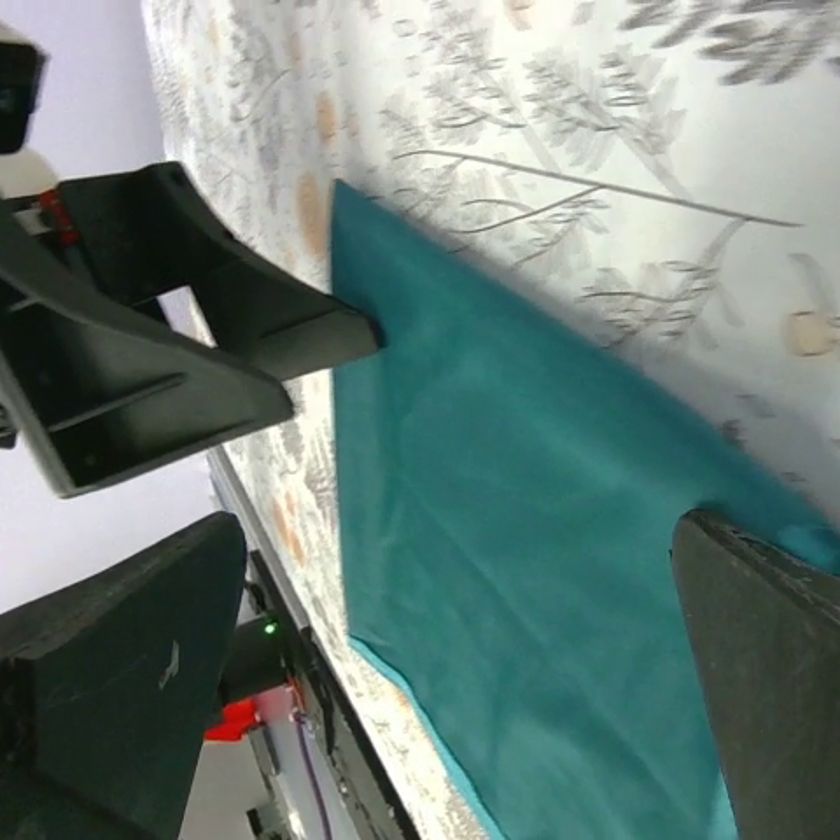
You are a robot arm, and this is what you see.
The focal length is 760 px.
the teal cloth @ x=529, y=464 forward offset from the fingertips along the tool axis - 53 mm
the teal cloth left-right relation to gripper - Right
